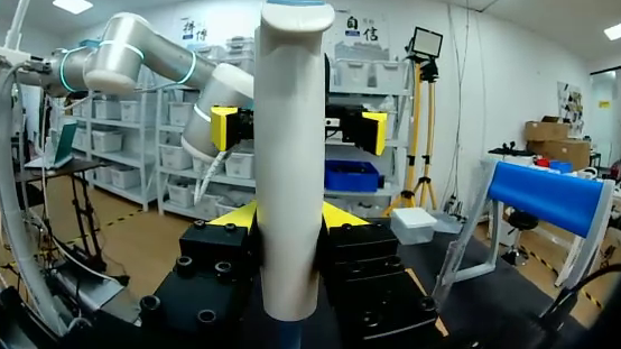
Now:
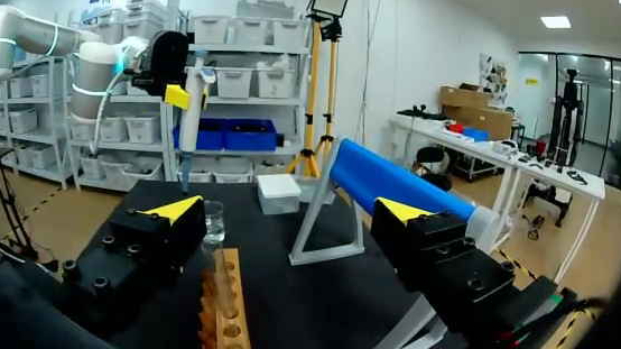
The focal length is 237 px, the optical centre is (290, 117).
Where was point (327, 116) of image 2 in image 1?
[426, 157]
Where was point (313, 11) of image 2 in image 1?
[413, 52]
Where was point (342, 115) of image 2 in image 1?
[438, 156]
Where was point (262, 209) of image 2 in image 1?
[400, 240]
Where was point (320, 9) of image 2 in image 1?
[419, 50]
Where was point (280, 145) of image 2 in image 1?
[381, 186]
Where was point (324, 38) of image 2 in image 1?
[422, 79]
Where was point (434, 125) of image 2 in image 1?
[523, 161]
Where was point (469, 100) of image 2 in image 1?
[551, 133]
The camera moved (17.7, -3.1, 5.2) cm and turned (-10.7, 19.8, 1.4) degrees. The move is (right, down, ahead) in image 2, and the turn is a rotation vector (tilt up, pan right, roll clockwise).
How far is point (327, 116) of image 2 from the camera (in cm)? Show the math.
In image 1: (426, 157)
Lens distortion: too large to triangulate
Estimated depth: about 210.7 cm
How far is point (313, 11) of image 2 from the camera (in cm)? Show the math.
In image 1: (413, 52)
Lens distortion: too large to triangulate
Estimated depth: about 163.1 cm
